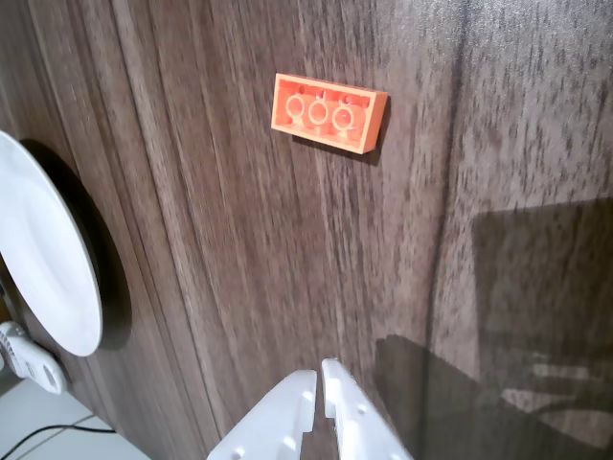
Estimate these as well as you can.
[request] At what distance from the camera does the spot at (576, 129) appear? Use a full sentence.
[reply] The spot at (576, 129) sits 8.0 centimeters from the camera.
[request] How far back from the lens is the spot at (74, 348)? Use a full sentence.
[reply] The depth of the spot at (74, 348) is 31.7 centimeters.
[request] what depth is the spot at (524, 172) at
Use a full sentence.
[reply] Measured from the camera, the spot at (524, 172) is 9.0 centimeters away.
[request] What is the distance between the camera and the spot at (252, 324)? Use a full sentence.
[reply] From where the picture was taken, the spot at (252, 324) is about 18.4 centimeters away.
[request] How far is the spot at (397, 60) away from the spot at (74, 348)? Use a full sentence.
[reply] Between the spot at (397, 60) and the spot at (74, 348), the distance is 35.0 centimeters.
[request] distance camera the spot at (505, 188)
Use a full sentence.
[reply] The spot at (505, 188) is at a depth of 9.4 centimeters.
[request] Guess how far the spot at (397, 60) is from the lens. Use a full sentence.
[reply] The distance from the camera to the spot at (397, 60) is 9.8 centimeters.
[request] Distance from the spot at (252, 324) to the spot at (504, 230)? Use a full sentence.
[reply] From the spot at (504, 230) to the spot at (252, 324) it is 12.7 centimeters.
